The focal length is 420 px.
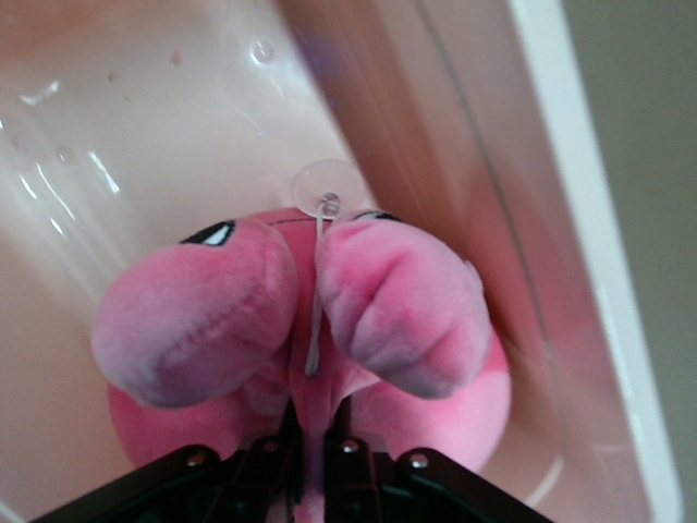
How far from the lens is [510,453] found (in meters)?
0.221

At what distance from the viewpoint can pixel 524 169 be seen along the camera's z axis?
240mm

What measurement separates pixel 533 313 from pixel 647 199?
13.2 centimetres

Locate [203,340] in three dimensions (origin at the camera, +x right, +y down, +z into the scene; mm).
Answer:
(-45, 24, 129)

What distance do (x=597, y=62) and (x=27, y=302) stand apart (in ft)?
1.178

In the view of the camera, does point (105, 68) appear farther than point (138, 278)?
Yes

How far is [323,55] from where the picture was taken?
0.740ft

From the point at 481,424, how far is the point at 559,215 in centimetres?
14.4

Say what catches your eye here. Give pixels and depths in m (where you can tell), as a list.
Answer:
- string (318, 262)
- tub wall (457, 142): 0.240 m
- toy (218, 317): 0.131 m

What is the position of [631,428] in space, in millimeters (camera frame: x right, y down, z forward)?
(145, 86, 216)

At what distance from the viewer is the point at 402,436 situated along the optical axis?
0.154 metres

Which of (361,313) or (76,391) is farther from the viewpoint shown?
(76,391)

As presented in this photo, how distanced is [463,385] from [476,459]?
0.138ft

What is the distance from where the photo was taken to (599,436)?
0.209 m

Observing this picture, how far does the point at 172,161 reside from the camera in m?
0.229

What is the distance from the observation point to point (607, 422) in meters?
0.224

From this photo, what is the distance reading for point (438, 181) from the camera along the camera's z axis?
25.0cm
